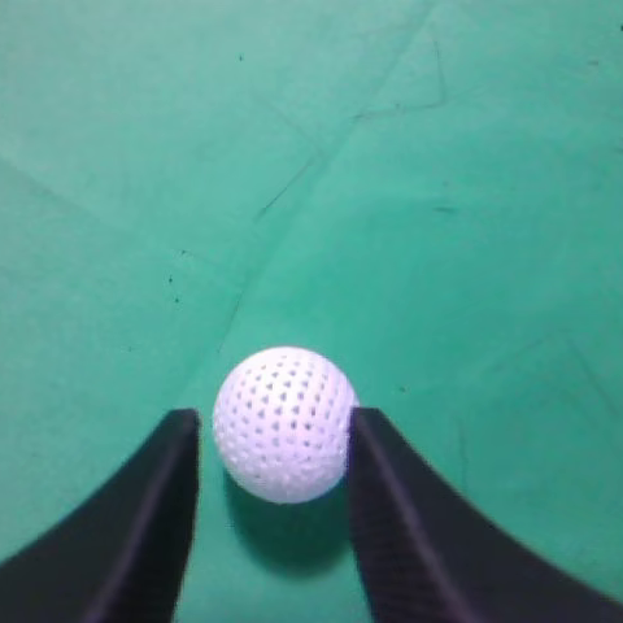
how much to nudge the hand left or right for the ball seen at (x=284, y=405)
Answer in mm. 2 millimetres right, roughly.
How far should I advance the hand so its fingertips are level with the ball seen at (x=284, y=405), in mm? Roughly 34 millimetres ahead of the tips.
